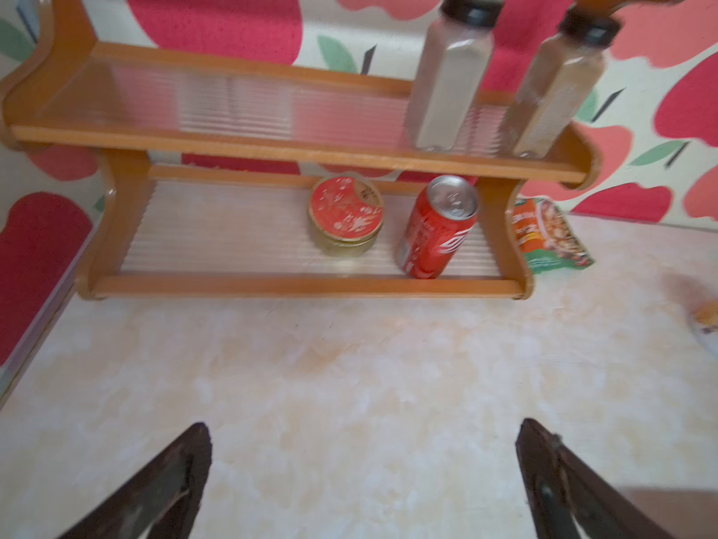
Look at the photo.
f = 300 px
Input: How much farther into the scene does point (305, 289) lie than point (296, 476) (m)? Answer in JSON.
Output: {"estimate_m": 0.070}
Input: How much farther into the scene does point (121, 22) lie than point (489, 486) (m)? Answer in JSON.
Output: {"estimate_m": 0.064}
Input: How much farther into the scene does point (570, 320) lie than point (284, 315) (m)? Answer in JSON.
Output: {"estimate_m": 0.054}
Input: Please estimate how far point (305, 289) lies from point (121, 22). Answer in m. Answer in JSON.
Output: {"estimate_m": 0.352}
